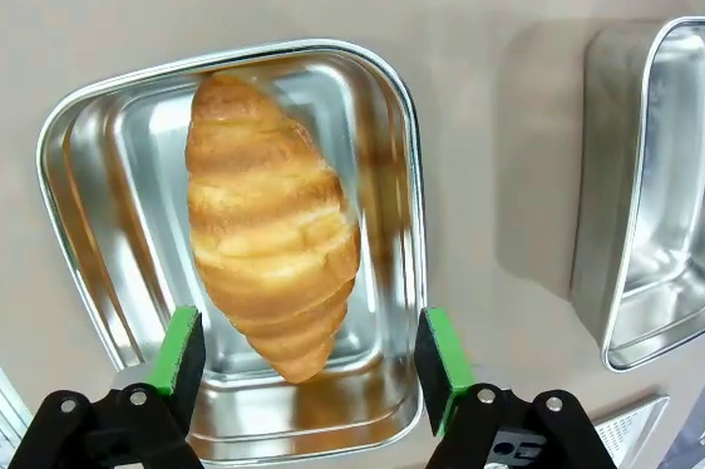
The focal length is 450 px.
For the bread at (269, 220), the width is 0.06 metres.
The estimated distance from the bread at (269, 220) to the steel airtight container at (233, 57) is 0.06 metres.
